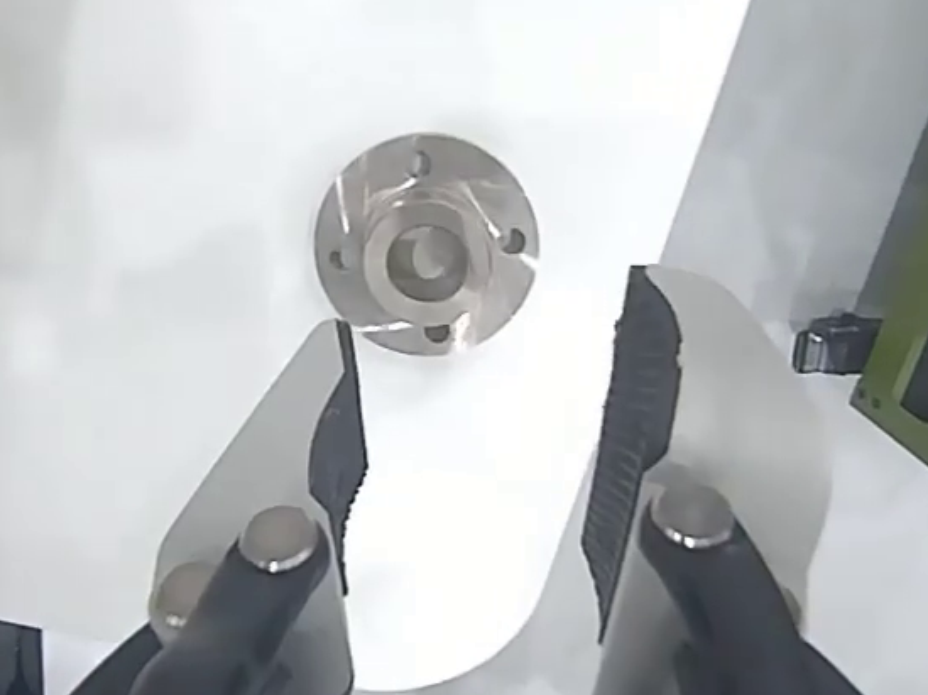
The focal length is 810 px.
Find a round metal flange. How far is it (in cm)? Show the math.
Pixel: (423, 232)
Edge pixels: (315, 244), (538, 244)
Span in pixels = 538 − 315 = 223 px
True span ≈ 5.6 cm
Distance = focal length × true span ÷ span in pixels = 810 × 5.6 ÷ 223 = 20.3 cm
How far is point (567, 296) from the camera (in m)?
0.217
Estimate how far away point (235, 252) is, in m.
0.210
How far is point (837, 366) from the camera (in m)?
0.816
